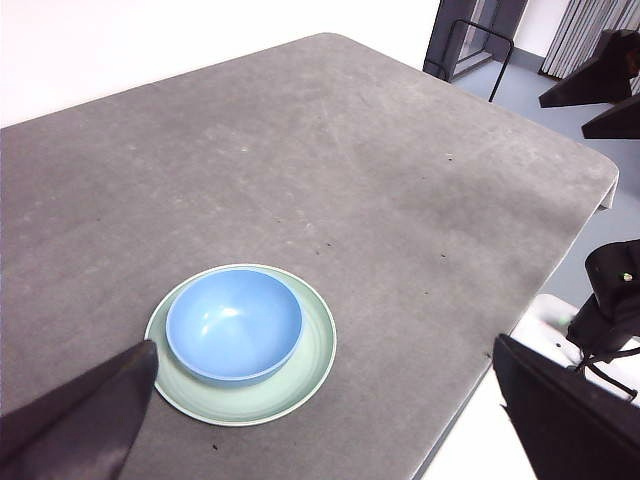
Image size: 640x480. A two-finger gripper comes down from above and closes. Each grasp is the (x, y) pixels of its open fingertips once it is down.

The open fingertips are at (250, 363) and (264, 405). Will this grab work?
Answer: Yes

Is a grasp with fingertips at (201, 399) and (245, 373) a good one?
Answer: No

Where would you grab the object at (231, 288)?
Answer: [[160, 353], [196, 352]]

